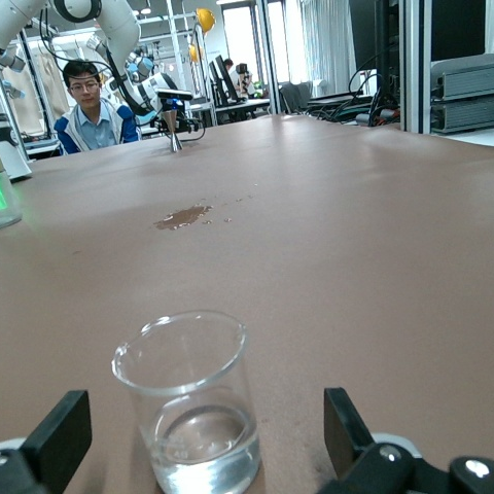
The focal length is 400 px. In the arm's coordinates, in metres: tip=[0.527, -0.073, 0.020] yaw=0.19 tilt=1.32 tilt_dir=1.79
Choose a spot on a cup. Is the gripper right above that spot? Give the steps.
Cup: at (181, 367)
Spot straight below the gripper: (209, 396)
Error right in the image ≈ -0.013 m
Error up in the image ≈ 0.018 m
Image right, in the arm's axes = (cos(yaw), sin(yaw)) = (cos(0.19), sin(0.19)) = (0.982, 0.189)
Image up, in the arm's axes = (-sin(yaw), cos(yaw)) = (-0.189, 0.982)
Move = error right × image right + error up × image up = -0.013 × (0.982, 0.189) + 0.018 × (-0.189, 0.982) = (-0.016, 0.015) m
New position = tip + move = (0.527, -0.073) + (-0.016, 0.015) = (0.511, -0.058) m
Length of the move = √((-0.016)² + 0.015²) = 0.022 m
Lined up (within 0.02 m)? 0.022 ≥ 0.02, so no
